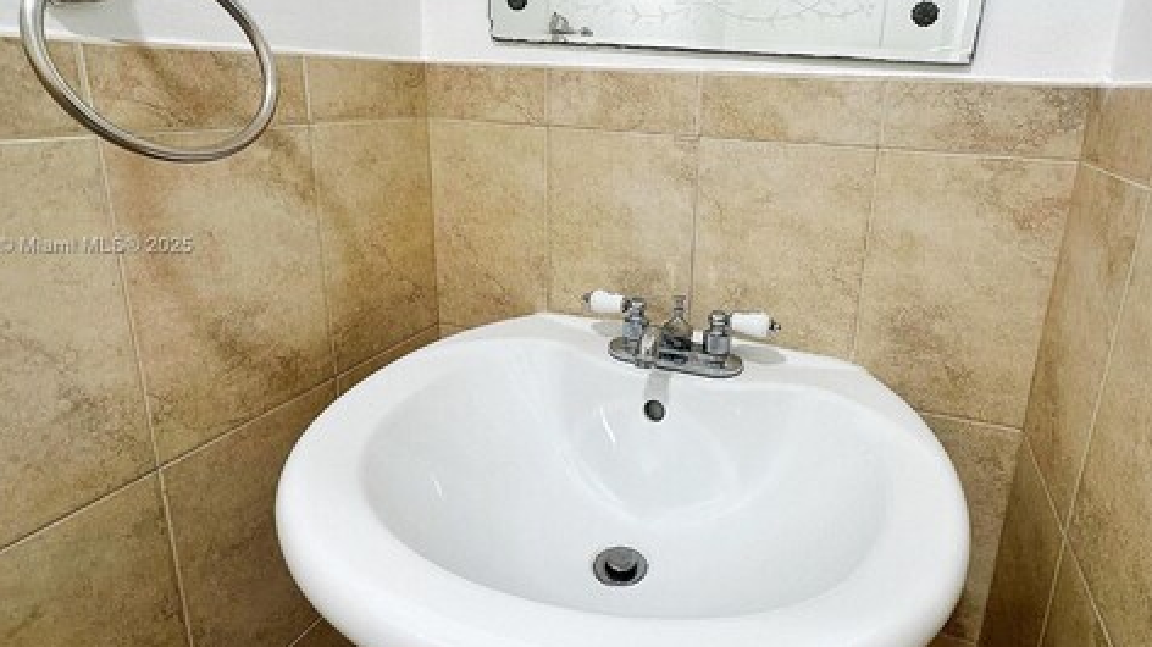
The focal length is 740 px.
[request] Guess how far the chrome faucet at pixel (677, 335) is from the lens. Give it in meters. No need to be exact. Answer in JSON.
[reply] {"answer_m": 0.73}
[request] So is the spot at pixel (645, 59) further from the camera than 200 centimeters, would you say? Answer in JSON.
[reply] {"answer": false}
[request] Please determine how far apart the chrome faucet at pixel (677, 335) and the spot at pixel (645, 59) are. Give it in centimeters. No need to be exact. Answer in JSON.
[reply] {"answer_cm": 28}
